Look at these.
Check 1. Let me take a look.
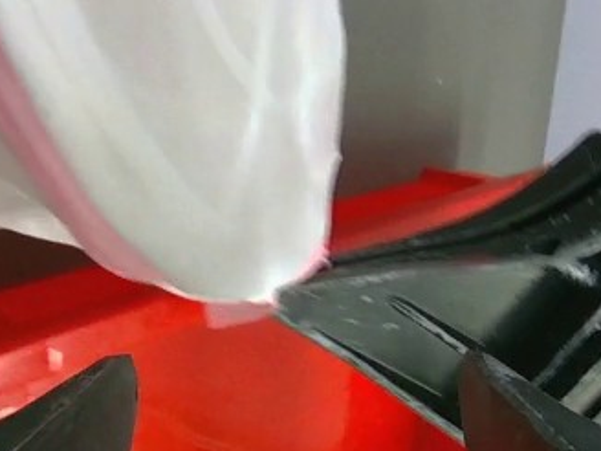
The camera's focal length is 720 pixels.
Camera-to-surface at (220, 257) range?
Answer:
approximately 17.5 cm
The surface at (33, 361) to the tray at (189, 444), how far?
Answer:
approximately 18.3 cm
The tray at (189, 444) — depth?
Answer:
approximately 35.8 cm
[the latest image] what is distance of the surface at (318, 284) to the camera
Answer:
approximately 20.5 cm
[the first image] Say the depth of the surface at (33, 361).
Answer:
approximately 19.2 cm
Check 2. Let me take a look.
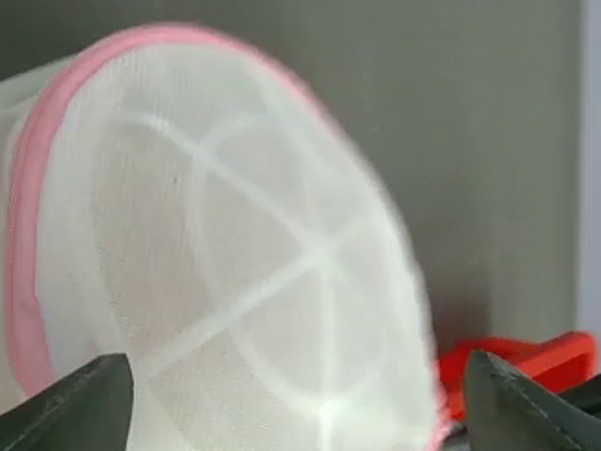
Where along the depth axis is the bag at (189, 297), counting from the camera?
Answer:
approximately 18.9 cm
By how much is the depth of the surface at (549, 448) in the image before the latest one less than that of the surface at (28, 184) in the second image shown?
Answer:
7.6 cm
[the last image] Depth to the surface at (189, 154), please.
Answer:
approximately 20.0 cm
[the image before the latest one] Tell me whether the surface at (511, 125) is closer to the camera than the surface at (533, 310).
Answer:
no
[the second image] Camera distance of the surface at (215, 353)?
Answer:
approximately 18.8 cm
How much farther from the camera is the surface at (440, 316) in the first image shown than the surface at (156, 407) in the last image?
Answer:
4.1 cm
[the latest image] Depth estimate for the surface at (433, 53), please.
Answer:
approximately 46.3 cm
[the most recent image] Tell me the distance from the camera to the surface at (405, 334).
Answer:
approximately 23.8 cm
